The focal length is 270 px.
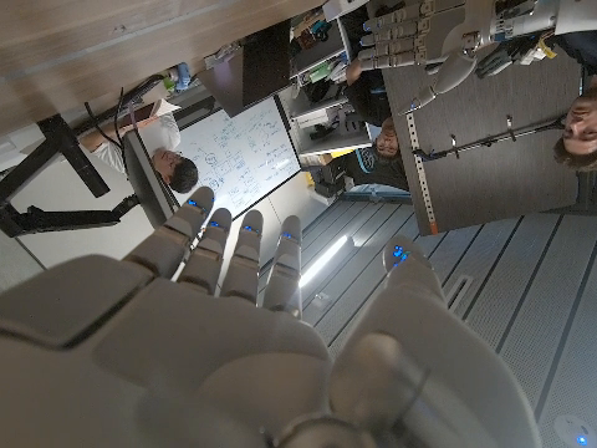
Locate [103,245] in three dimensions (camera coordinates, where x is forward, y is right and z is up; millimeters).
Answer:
(2095, -1508, -157)

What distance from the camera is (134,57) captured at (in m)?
0.458

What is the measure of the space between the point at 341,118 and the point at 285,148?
0.558m

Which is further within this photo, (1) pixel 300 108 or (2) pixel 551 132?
(1) pixel 300 108

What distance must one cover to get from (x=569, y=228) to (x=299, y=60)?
7.485 ft

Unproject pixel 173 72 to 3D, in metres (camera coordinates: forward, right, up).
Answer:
(0.836, -0.380, 0.422)

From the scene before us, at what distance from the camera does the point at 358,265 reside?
7.760 ft

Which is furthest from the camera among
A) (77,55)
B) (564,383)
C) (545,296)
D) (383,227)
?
(383,227)

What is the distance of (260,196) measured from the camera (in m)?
2.507

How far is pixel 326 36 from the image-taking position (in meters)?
2.231

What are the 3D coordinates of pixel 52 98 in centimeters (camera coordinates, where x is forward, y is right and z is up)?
(44.3, -39.9, 18.7)

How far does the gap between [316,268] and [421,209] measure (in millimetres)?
929

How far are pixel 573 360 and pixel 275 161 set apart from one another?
2.239 metres

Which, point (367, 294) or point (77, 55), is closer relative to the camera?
point (77, 55)

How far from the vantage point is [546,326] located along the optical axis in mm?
1409

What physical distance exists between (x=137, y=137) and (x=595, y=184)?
8.249 ft

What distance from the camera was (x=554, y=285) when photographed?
156.8 centimetres

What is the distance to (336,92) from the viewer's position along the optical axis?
2.435m

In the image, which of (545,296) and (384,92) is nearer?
(545,296)

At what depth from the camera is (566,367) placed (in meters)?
1.239

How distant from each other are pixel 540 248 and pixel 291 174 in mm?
1930

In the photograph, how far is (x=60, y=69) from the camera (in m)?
0.354

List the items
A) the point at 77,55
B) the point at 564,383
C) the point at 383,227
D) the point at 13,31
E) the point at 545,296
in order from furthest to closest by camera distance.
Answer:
1. the point at 383,227
2. the point at 545,296
3. the point at 564,383
4. the point at 77,55
5. the point at 13,31
